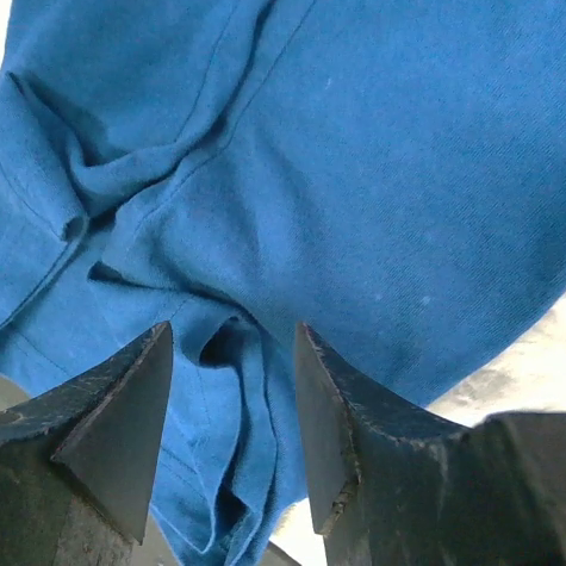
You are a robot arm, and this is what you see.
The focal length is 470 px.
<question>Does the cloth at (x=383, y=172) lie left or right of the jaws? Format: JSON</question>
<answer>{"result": "right"}</answer>
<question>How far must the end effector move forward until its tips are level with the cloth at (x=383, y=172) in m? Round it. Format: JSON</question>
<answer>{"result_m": 0.04}</answer>
